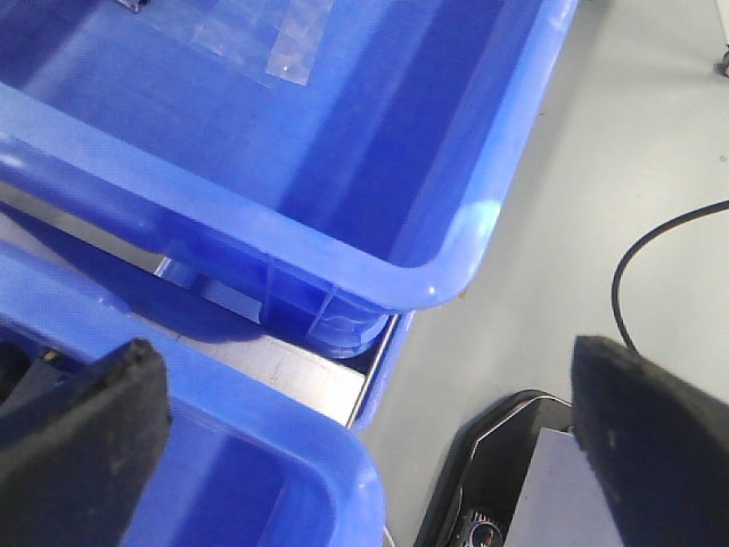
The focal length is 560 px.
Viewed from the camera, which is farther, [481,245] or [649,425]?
[481,245]

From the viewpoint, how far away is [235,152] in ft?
1.130

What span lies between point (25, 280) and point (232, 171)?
189 mm

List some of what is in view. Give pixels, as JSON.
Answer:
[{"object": "black cable", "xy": [628, 255]}]

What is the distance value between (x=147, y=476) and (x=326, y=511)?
7.6 cm

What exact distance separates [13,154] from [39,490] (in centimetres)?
14.4

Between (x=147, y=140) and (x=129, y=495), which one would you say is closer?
(x=129, y=495)

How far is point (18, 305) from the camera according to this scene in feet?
0.518

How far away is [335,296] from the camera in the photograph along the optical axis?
208 mm

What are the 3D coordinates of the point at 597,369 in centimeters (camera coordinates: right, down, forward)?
(4.4, 2.2, 10.6)

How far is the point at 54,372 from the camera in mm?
261

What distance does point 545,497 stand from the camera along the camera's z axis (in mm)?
463

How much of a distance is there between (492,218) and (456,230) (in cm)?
1.5

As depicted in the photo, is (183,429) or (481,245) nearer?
(481,245)

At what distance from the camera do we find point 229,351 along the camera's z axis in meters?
0.297

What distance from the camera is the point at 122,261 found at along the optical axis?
1.028 feet

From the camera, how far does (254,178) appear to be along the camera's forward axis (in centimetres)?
34.2

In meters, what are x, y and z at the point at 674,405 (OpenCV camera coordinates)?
(0.046, 0.023, 0.085)
